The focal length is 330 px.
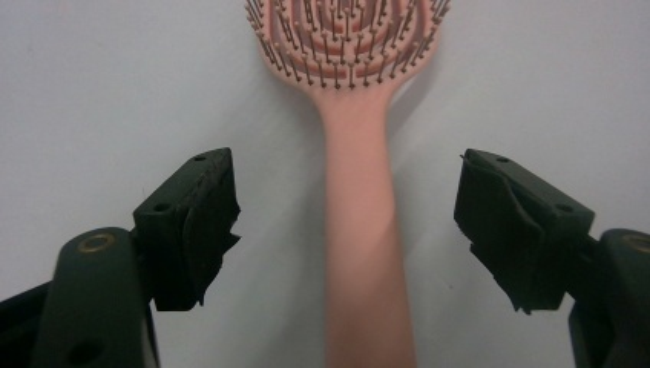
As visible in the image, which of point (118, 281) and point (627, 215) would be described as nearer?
point (118, 281)

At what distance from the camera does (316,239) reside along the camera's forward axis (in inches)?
5.13

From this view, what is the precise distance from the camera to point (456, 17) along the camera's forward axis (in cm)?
13.9

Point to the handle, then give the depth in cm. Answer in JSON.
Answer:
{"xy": [361, 253], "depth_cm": 9.8}

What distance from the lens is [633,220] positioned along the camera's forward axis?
12.1cm

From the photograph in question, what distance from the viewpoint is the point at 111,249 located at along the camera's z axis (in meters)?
0.068

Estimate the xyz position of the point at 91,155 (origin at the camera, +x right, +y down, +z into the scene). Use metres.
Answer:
(-0.101, -0.012, 0.143)

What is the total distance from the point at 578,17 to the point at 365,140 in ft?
0.353

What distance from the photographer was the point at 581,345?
0.066 metres

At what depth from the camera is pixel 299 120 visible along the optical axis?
0.138m

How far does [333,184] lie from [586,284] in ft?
0.224

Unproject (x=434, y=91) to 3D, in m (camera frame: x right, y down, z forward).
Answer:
(0.044, -0.038, 0.135)

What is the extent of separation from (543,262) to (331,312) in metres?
0.057

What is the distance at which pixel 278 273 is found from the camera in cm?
12.9

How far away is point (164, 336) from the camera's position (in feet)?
0.422

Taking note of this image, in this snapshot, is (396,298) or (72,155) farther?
(72,155)

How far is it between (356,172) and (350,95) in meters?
0.028
